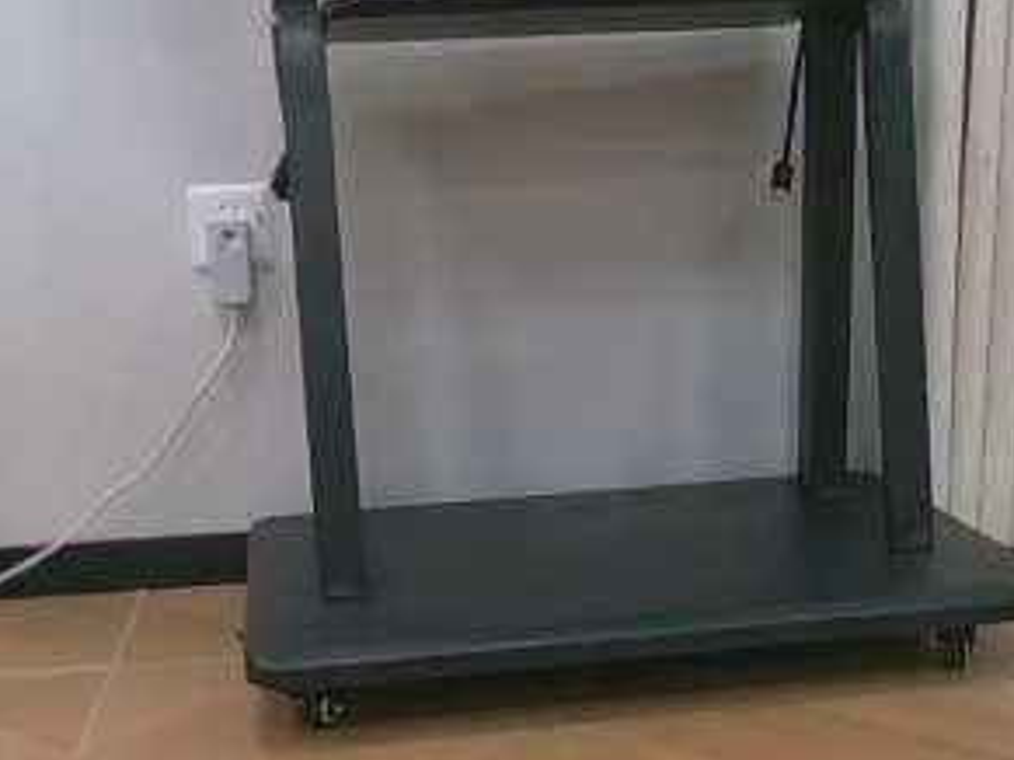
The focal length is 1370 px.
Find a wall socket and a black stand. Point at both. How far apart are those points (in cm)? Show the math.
Wall socket: pixel (228, 217), depth: about 142.3 cm
Black stand: pixel (395, 594), depth: about 122.5 cm
Difference in the image plane: about 42.9 cm
Depth difference = 142.3 - 122.5 = 19.8 cm
Distance = sqrt(difference in the image plane^2 + depth difference^2) = sqrt(42.9^2 + 19.8^2) = 47.2 cm
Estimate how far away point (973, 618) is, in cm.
115.0
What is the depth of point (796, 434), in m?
1.57
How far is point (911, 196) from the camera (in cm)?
123.1
